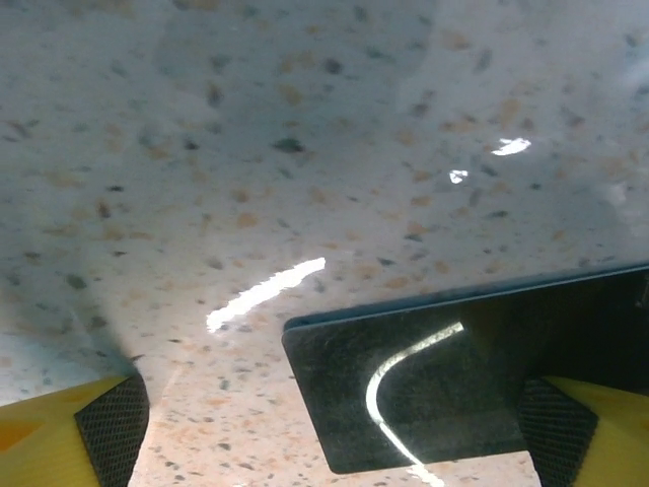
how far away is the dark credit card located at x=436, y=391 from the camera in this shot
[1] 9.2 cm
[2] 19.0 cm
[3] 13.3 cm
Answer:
1
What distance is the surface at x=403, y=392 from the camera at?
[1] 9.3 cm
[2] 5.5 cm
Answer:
1
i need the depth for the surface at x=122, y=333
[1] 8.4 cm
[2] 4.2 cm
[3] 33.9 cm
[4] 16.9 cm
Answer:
1
